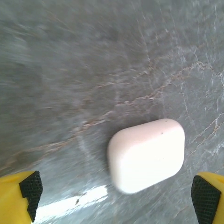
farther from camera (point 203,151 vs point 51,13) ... Point 203,151
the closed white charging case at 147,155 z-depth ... 11.5 cm
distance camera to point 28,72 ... 9.7 cm
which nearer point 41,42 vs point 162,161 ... Point 41,42
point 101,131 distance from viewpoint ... 12.2 cm
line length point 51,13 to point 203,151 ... 17.0 cm
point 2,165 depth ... 9.7 cm
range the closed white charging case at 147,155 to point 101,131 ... 3.3 cm
